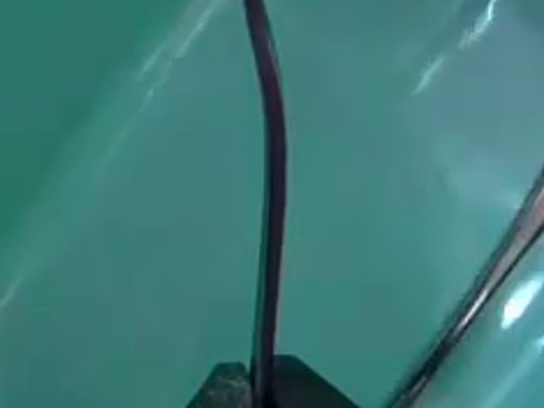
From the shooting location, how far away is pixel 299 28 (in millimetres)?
242

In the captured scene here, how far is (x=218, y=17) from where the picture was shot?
0.24 metres

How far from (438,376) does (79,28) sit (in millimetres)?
146

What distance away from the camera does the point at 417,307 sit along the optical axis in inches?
9.10

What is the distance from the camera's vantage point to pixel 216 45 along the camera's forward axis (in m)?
0.24

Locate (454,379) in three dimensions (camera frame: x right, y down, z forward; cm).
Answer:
(5.4, 5.2, 22.8)

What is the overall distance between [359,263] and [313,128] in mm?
44

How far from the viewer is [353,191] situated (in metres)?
0.24

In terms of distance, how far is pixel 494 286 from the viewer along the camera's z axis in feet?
0.75

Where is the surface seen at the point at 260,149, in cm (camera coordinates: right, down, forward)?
(-0.4, -1.7, 24.0)

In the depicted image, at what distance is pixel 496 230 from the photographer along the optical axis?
0.23 meters

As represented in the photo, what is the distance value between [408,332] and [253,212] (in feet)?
0.20

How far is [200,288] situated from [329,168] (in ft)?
0.18

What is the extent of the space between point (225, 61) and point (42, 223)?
80mm

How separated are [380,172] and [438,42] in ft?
0.14

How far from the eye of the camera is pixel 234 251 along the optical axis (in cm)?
23.8

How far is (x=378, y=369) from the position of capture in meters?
0.23

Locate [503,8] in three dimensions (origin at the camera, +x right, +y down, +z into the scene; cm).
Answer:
(6.7, -5.7, 23.7)
